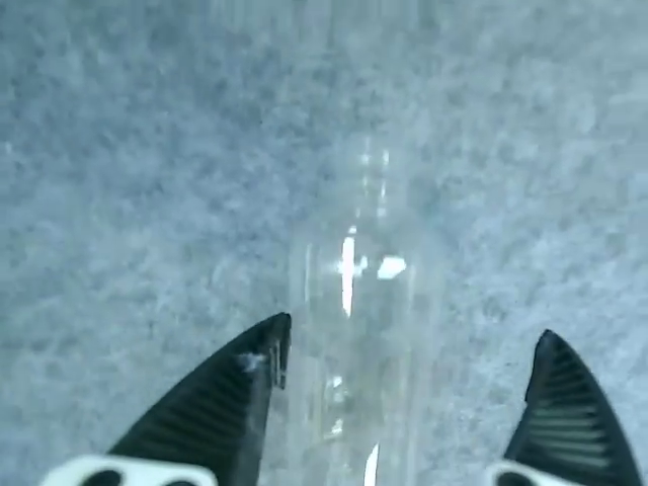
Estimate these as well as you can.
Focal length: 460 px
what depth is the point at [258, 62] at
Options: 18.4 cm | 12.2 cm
12.2 cm

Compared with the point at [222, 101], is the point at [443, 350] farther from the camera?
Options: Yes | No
Yes

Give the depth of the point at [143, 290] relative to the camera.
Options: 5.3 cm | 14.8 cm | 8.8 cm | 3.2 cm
14.8 cm

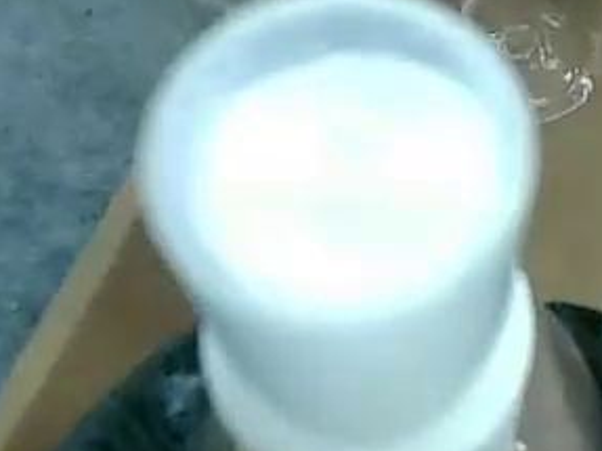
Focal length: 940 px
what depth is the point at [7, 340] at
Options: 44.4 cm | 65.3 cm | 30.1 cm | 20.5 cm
20.5 cm

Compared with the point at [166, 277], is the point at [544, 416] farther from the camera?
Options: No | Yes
No

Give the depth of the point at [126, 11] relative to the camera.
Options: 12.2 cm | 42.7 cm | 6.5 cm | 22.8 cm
22.8 cm

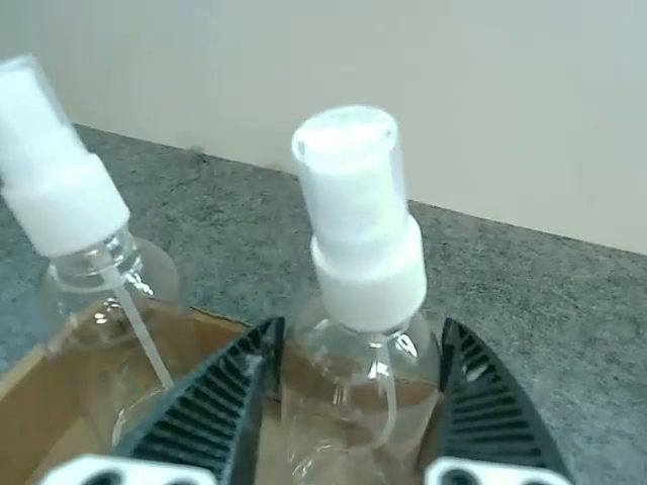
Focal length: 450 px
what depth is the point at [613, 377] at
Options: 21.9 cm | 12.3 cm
21.9 cm

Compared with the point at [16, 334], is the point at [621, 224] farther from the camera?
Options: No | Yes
Yes

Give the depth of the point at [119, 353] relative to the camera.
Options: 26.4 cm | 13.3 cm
13.3 cm

